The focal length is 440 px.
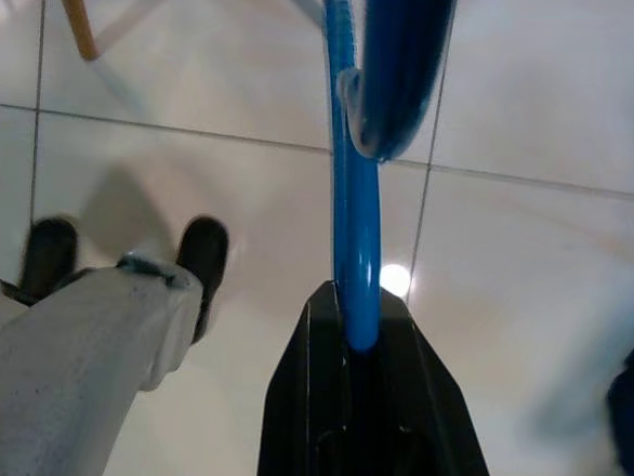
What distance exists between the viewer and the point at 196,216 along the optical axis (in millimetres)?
634

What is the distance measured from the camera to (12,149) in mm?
601

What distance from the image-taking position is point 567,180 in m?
0.704

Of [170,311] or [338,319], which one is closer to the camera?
[338,319]

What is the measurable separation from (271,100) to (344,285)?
591mm

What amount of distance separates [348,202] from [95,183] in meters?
0.628

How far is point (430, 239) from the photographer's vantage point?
67.4cm

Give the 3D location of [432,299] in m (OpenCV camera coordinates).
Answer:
(0.177, 0.094, 0.674)

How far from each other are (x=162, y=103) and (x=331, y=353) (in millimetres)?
622

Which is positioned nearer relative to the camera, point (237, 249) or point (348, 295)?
point (348, 295)

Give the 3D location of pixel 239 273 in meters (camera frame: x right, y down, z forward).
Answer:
(-0.115, 0.052, 0.649)

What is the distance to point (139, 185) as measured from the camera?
0.622m

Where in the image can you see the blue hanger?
[356,200]

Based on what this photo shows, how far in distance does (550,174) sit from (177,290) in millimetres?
614

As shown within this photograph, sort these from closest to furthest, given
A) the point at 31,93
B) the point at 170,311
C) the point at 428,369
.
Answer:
the point at 428,369
the point at 170,311
the point at 31,93

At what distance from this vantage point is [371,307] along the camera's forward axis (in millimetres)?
76

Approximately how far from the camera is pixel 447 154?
66.7 cm

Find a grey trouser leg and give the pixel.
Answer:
[65, 362]

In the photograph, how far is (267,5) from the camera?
62.0 cm
